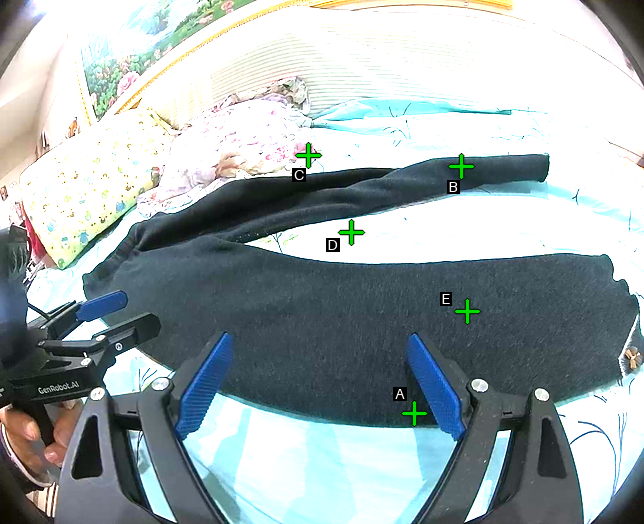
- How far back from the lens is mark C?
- Around 0.444m
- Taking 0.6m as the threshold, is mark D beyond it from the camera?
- No
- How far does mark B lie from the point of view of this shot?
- Around 0.233m
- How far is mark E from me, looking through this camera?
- Around 0.133m
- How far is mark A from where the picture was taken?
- Around 0.104m
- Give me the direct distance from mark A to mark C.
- Around 0.451m
